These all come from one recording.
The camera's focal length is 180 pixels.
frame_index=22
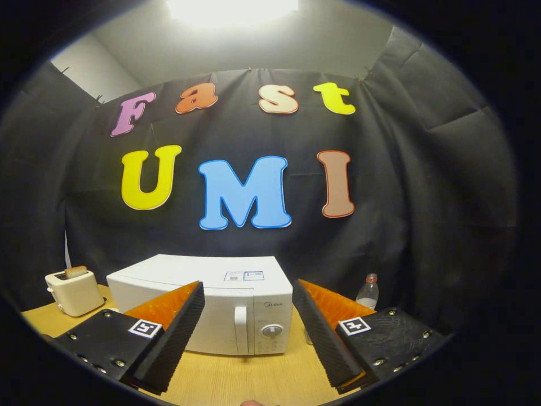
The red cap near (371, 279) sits 35.6 centimeters from the camera.
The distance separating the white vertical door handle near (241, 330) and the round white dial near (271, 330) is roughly 5.7 centimeters.
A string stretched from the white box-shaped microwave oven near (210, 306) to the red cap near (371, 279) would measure 35.9 centimeters.
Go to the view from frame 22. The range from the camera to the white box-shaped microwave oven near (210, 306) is 26.1 centimeters.
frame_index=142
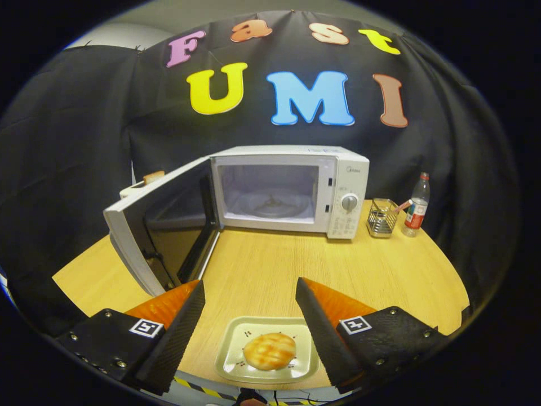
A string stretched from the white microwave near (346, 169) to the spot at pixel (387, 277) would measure 29.3 centimeters.
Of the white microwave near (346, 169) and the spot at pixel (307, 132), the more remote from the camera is the spot at pixel (307, 132).
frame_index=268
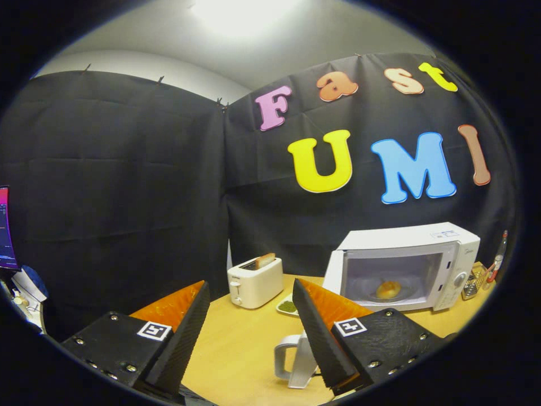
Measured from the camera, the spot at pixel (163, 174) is 75.4 centimeters away.
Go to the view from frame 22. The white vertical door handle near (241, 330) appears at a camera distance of 25.5 centimeters.
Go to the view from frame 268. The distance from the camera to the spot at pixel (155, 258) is 66.8 centimeters.
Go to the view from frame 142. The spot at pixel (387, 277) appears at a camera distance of 31.8 centimeters.
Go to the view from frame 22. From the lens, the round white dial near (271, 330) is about 26.5 centimeters away.
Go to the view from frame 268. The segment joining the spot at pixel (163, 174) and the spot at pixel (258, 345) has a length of 85.9 centimeters.
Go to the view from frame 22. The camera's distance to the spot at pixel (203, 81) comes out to 74.8 centimeters.
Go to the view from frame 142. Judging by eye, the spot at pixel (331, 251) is 42.5 centimeters from the camera.
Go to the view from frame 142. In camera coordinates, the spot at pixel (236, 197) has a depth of 58.0 centimeters.
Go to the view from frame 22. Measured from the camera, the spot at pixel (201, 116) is 71.0 centimeters away.
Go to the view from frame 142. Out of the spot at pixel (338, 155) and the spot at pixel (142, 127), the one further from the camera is the spot at pixel (142, 127).
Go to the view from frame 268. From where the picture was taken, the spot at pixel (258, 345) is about 32.7 centimeters away.
